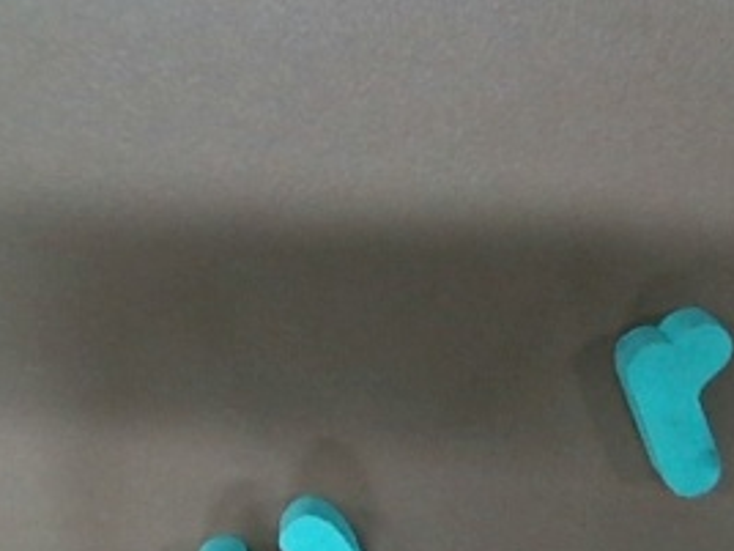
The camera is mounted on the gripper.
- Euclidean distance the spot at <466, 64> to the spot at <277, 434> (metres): 0.06
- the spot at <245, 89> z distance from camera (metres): 0.15
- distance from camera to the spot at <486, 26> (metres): 0.15
